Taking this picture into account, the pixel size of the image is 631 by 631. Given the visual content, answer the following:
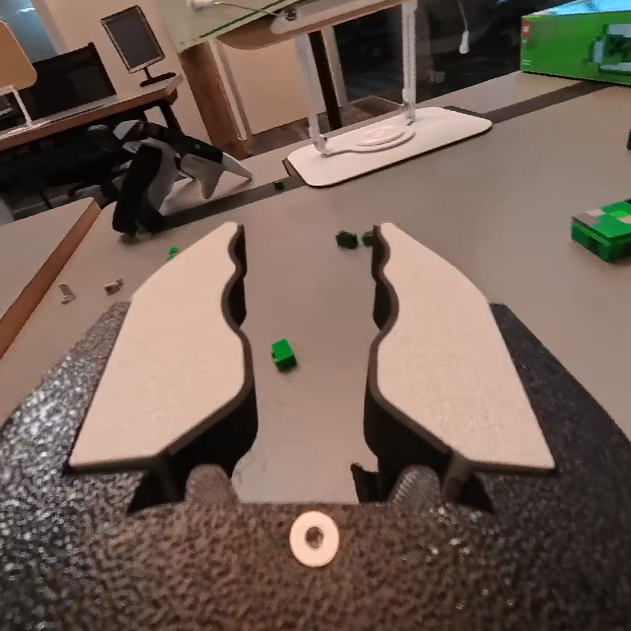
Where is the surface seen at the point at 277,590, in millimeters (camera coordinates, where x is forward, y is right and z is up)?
(50, -4, -30)

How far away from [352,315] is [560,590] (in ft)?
0.680

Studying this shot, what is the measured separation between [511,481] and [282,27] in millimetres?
422

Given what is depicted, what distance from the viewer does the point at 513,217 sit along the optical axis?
29.3 centimetres

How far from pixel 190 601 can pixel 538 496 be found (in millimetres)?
48

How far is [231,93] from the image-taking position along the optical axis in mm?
3346

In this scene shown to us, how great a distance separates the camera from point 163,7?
33.3 cm

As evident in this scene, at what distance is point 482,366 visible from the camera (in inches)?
3.16

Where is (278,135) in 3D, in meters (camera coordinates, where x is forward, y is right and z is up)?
(3.356, -0.326, 1.604)

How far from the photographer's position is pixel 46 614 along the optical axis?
0.158ft

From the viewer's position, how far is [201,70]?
2.094 metres

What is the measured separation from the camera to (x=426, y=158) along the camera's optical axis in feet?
1.375

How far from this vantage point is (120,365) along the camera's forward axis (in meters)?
0.078

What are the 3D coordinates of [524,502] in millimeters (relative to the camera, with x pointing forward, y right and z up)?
(62, 29, -25)

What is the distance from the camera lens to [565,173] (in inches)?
12.64
